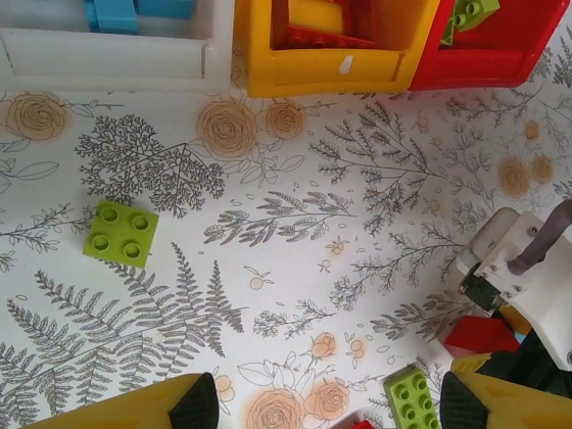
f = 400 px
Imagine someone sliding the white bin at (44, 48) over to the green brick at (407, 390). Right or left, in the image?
Right.

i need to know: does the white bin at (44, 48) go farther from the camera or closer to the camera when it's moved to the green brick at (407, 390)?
Farther.

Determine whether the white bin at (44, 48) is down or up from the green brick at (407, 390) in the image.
Up.

